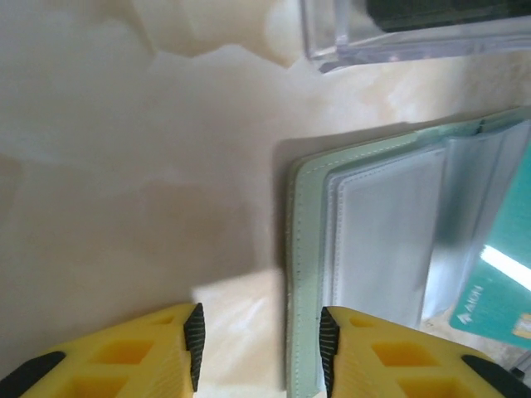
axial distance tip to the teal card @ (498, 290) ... 3.0 centimetres
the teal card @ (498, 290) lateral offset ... right: 9.2 centimetres
